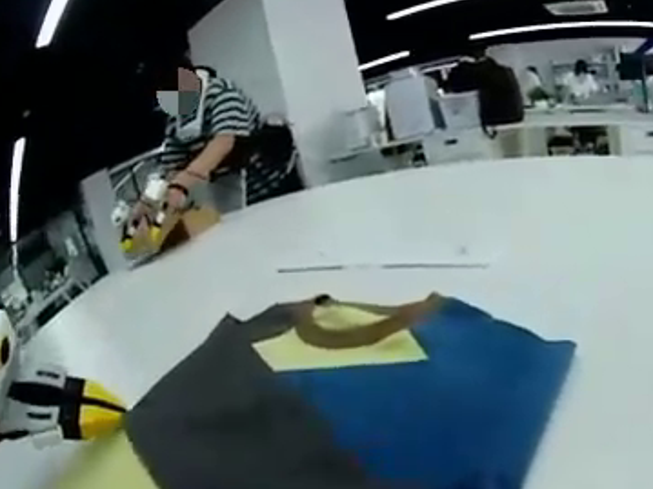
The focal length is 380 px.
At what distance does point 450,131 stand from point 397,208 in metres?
1.825

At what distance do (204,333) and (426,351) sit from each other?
28.6cm

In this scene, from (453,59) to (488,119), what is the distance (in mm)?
4152

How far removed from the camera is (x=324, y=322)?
31.3cm

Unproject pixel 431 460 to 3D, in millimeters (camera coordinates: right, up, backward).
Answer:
(43, -93, -143)

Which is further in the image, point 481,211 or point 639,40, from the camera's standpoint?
point 639,40

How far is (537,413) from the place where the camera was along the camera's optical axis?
0.481ft

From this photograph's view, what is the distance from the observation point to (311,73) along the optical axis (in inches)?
118.69

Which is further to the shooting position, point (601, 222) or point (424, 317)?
point (601, 222)

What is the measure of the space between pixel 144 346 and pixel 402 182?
0.625 m

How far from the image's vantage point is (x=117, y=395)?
36.8cm

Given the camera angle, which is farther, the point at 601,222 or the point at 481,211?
the point at 481,211

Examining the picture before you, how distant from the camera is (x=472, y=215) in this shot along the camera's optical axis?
49.3cm

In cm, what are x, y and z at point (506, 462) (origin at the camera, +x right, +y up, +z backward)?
(7.1, -8.9, -12.6)

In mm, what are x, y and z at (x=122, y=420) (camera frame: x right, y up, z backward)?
(-195, -137, -289)

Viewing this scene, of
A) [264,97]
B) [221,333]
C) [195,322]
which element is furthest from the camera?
[264,97]

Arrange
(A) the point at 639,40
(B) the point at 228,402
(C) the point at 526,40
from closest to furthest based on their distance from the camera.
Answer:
(B) the point at 228,402, (A) the point at 639,40, (C) the point at 526,40

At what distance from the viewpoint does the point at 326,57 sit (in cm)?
313.8

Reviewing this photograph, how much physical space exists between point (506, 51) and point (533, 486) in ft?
20.833

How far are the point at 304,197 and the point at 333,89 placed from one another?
7.740 feet

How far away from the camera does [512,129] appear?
2167 millimetres

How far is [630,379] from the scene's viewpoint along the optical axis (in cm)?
14.8

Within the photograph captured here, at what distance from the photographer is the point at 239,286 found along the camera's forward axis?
53.7 centimetres
